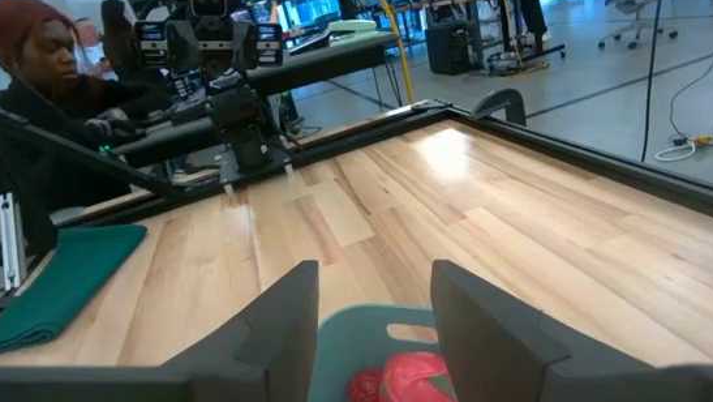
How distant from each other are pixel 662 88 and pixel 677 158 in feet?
4.064

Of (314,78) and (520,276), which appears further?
(314,78)

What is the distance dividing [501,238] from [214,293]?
0.967 feet

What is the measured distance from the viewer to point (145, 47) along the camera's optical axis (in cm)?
50.7

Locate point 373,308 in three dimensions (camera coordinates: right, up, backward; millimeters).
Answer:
(11, -72, -281)

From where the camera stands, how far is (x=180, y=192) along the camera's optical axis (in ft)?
2.317

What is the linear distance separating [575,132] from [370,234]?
2720 mm

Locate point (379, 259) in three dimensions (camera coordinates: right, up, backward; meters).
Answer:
(0.023, -0.058, -0.423)

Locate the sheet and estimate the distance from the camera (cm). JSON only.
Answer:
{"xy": [52, 283], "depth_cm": 52.5}

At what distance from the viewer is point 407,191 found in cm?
55.0

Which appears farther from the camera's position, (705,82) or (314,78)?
(705,82)

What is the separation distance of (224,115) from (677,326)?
2.003 feet

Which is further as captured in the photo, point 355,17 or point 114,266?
point 355,17

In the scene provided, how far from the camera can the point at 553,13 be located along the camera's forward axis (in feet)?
18.500

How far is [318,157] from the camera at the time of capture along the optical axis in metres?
0.745

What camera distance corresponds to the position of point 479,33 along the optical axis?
5091 millimetres

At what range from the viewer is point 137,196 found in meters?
0.733

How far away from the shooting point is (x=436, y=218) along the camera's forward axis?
47.0cm
